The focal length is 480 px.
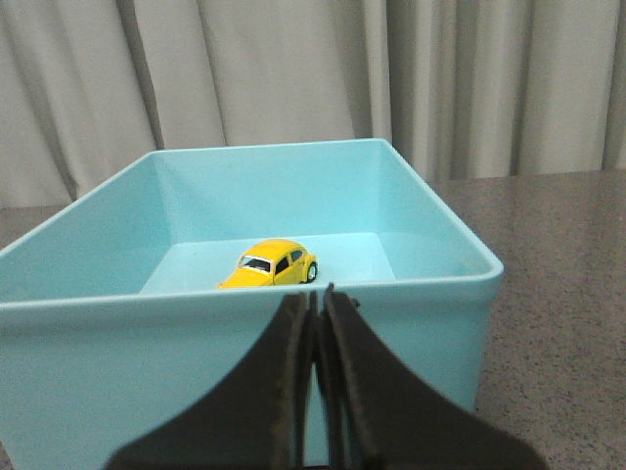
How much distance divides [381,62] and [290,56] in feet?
0.408

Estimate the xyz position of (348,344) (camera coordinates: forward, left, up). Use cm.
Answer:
(9.2, -0.7, -2.5)

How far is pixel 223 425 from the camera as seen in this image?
0.210 ft

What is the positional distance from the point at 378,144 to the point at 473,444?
1.427 ft

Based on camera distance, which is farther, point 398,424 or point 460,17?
point 460,17

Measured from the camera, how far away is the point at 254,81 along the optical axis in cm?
66.3

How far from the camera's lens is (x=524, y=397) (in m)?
0.273

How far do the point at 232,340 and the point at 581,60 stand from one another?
663mm

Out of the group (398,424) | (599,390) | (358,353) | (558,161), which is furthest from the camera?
(558,161)

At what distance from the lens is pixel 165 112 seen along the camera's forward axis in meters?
0.638

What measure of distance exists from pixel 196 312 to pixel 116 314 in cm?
3.1

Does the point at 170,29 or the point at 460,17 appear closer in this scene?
the point at 170,29

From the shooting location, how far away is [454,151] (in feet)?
2.440

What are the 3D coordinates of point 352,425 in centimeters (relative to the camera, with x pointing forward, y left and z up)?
(6.9, -0.6, -3.0)

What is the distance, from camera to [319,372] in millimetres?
114

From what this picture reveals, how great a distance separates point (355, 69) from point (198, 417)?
2.138 feet

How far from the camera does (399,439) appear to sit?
0.200ft

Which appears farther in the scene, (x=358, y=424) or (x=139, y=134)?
(x=139, y=134)

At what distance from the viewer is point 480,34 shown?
666 mm

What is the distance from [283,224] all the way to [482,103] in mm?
368

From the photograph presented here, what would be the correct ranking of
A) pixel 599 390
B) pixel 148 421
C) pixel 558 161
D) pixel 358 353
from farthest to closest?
pixel 558 161, pixel 599 390, pixel 148 421, pixel 358 353

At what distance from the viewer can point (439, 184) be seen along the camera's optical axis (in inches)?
27.15

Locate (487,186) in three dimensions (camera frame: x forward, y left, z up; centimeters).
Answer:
(66.9, -24.1, 3.7)
